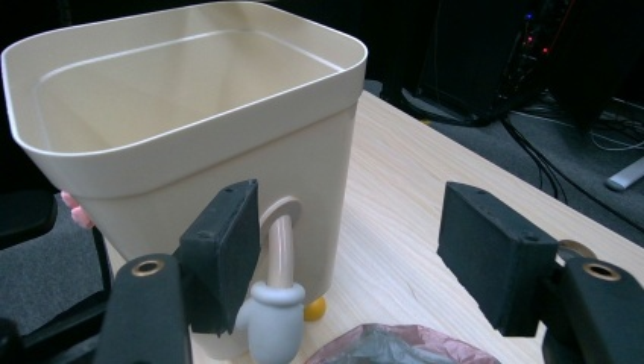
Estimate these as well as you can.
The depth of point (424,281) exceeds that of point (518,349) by 6.0 centimetres.
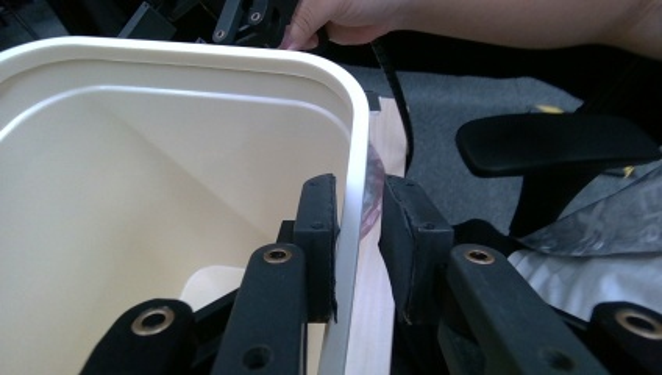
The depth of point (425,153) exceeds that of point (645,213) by 90.8 centimetres.
